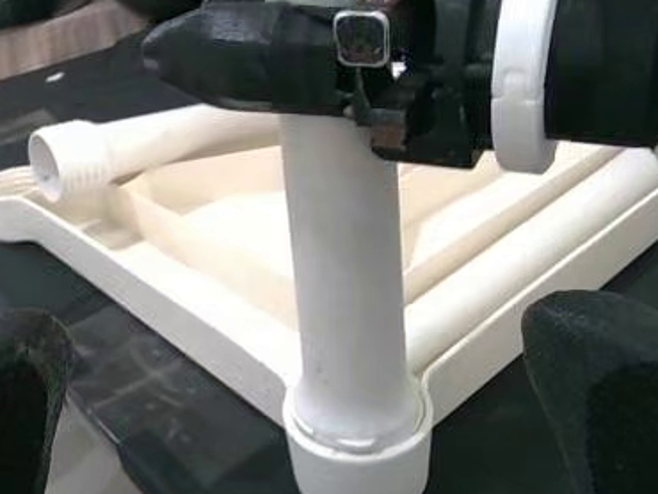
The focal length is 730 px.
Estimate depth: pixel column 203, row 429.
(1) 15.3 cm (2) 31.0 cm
2
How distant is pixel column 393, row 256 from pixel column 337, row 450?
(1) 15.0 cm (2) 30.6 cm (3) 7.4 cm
3
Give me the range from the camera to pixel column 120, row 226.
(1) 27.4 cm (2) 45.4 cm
2
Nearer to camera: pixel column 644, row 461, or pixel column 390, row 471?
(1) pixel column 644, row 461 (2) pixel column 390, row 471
1
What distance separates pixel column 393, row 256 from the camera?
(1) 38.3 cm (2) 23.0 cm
2
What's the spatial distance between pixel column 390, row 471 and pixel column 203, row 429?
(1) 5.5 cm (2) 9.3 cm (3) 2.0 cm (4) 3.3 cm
2
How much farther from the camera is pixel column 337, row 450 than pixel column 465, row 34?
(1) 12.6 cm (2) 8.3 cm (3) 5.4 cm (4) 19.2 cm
2
